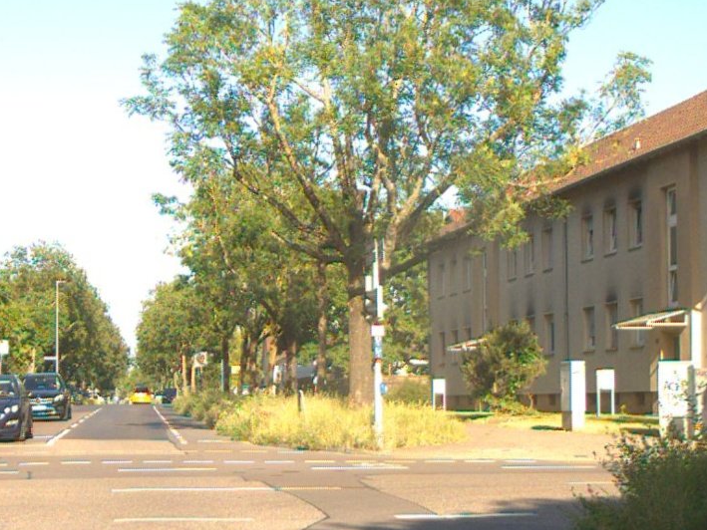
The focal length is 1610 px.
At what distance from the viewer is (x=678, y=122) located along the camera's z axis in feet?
163

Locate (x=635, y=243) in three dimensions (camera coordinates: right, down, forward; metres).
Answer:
(8.30, -0.59, 48.92)

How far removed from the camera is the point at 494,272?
6157cm

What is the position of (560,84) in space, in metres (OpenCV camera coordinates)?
(5.06, -4.23, 40.58)

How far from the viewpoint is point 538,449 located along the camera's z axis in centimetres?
2940

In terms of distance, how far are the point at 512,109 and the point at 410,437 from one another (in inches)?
283

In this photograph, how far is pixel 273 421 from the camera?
33.9 m

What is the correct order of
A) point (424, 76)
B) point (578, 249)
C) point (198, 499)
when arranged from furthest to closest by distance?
point (578, 249) → point (424, 76) → point (198, 499)

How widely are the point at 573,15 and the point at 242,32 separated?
728 centimetres

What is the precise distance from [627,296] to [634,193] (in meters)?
2.94

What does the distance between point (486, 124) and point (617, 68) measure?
5.13 metres

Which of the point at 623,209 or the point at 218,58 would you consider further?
the point at 623,209

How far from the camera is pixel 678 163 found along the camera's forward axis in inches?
1763

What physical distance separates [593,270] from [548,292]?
4.34 meters

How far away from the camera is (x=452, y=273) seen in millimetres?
68506

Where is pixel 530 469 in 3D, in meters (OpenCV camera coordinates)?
(2.55, 2.85, 23.72)

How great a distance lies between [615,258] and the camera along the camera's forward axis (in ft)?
164

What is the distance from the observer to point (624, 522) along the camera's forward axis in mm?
12578

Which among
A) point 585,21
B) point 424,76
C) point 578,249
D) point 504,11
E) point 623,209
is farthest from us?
point 578,249

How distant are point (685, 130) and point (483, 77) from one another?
13207 mm

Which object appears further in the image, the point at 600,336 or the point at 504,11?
the point at 600,336

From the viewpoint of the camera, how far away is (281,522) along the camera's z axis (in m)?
16.0

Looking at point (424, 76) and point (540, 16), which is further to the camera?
point (540, 16)
